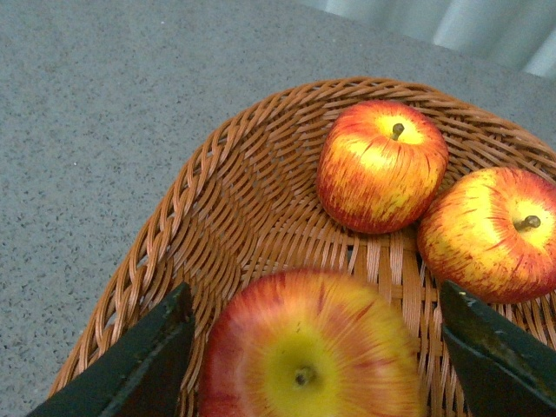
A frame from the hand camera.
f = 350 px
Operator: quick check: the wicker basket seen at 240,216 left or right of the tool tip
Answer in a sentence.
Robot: To center on the wicker basket seen at 240,216, the arm must translate left.
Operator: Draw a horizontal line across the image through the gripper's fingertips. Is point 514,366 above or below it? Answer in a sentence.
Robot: Point 514,366 appears below the gripper's fingertips in the image.
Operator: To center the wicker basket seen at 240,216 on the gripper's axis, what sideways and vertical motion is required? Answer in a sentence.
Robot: In the end effector's frame, pointing the fingers straight at the wicker basket seen at 240,216 calls for a shift of 30 mm to the left and 33 mm down.
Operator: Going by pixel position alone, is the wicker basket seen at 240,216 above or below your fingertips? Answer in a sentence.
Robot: In the picture, the wicker basket seen at 240,216 is above the fingertips.
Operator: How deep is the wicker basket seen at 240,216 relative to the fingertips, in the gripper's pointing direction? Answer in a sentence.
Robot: To be level with the wicker basket seen at 240,216, the gripper must still advance 96 mm.
